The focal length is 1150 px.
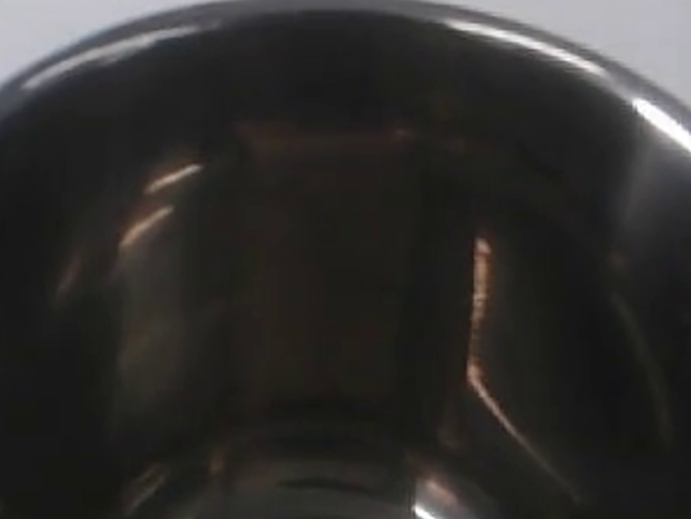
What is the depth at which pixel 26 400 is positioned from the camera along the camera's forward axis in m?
0.103

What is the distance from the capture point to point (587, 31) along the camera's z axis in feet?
0.669

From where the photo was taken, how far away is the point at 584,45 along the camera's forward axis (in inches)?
7.88

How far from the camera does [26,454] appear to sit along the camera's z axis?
10.2 cm

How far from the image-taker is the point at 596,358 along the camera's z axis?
11.6 cm
